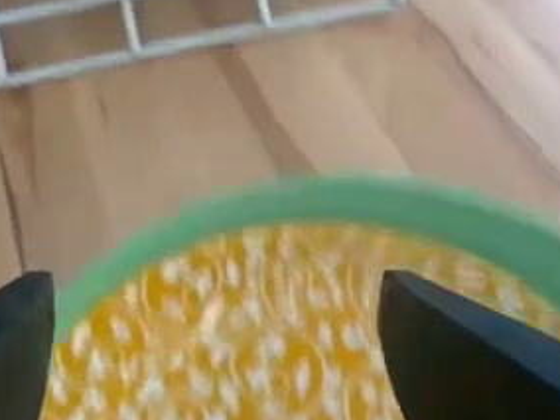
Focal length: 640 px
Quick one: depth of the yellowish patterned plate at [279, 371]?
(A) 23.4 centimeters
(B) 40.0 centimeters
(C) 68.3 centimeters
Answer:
(A) 23.4 centimeters
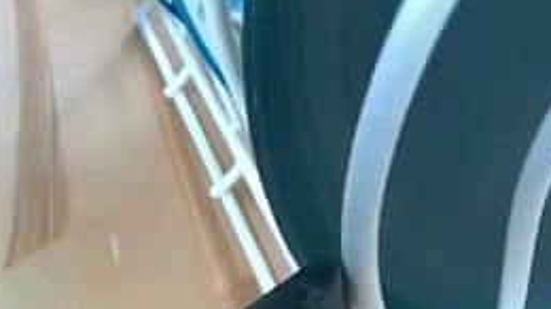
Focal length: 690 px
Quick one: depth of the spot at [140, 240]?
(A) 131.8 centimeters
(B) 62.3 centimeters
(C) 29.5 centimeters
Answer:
(C) 29.5 centimeters
